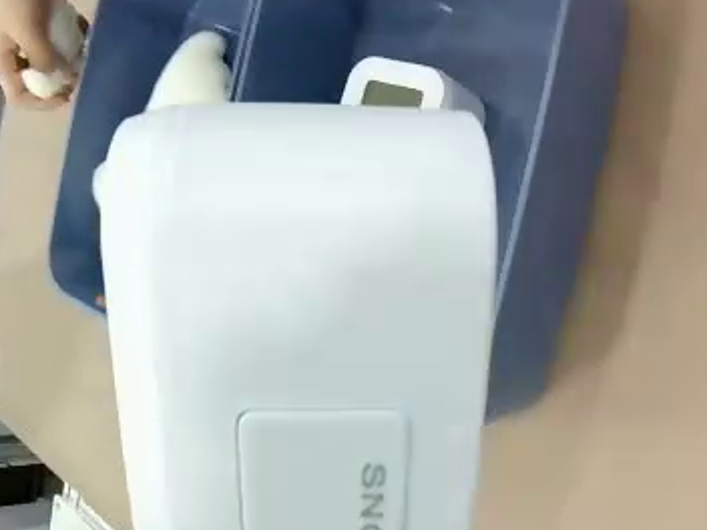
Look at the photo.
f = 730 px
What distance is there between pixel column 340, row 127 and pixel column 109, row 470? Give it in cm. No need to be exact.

Approximately 64 centimetres.

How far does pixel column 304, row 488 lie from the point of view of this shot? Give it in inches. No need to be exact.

Approximately 3 inches.

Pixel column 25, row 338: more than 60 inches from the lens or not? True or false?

False.

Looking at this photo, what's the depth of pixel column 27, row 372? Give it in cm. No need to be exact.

Approximately 77 centimetres.

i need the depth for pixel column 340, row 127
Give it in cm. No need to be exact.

Approximately 9 centimetres.

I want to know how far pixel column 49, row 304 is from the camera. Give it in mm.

Approximately 746 millimetres.

